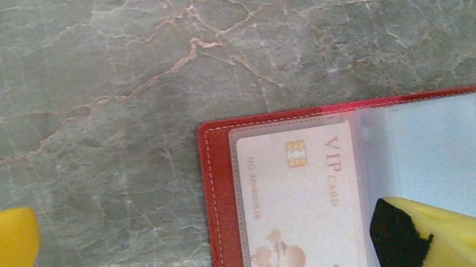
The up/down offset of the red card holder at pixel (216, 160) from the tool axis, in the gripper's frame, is 24 mm down.
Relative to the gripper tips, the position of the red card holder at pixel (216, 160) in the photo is higher.
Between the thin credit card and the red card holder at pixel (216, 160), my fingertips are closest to the red card holder.
